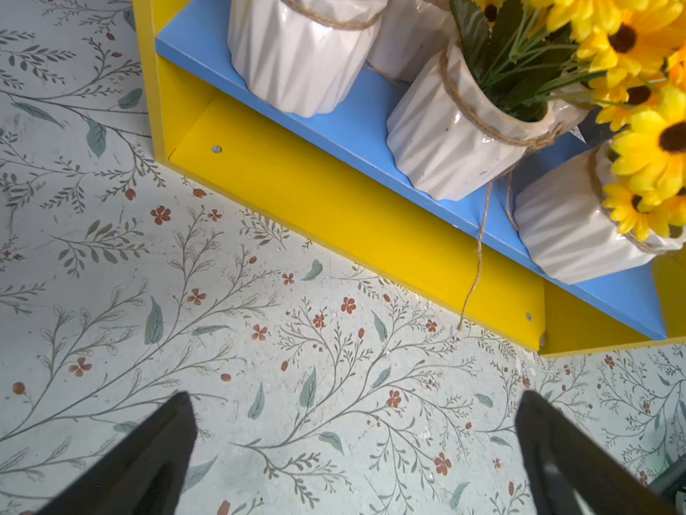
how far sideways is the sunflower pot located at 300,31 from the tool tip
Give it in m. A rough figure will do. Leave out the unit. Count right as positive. -0.03
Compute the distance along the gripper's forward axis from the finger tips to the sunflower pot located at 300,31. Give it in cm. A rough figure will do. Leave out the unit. 14
